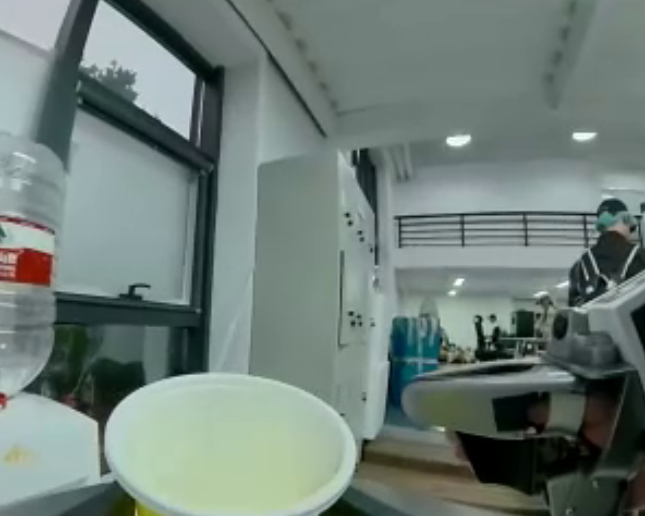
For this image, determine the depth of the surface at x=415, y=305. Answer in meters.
6.031 m
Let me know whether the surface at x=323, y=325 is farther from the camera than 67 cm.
yes
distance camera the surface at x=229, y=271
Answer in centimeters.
152.8 cm
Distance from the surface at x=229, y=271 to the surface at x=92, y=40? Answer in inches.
46.8 in
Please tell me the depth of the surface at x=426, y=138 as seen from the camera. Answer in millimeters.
2622 mm
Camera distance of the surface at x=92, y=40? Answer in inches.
41.9 in
